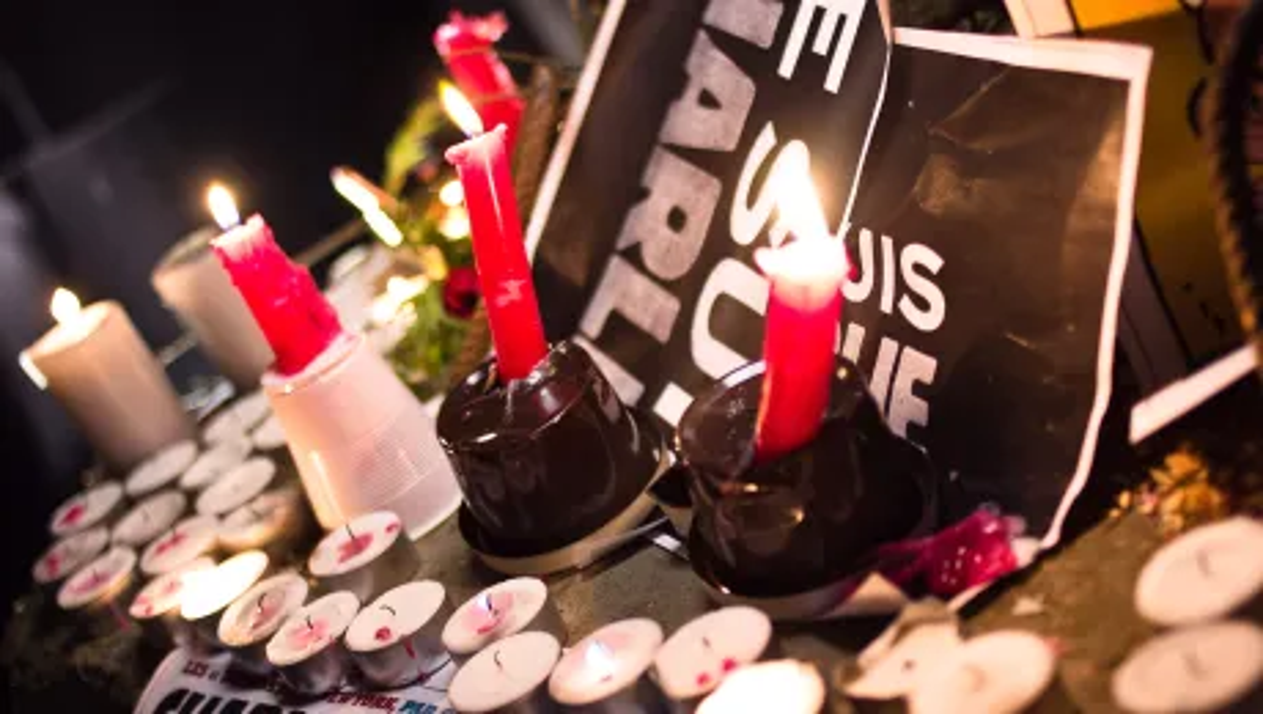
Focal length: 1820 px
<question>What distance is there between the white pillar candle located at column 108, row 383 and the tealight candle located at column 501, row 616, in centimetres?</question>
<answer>Around 34.7 centimetres.</answer>
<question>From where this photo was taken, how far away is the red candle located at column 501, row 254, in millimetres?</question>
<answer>Around 635 millimetres.</answer>
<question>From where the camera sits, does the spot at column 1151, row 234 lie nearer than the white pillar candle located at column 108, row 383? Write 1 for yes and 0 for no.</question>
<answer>1</answer>
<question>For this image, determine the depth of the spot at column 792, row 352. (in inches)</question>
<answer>Around 21.2 inches.</answer>
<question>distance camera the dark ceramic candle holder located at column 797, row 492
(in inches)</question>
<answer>Around 21.8 inches.</answer>
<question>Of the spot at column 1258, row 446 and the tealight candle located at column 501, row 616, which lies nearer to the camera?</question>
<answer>The spot at column 1258, row 446.</answer>
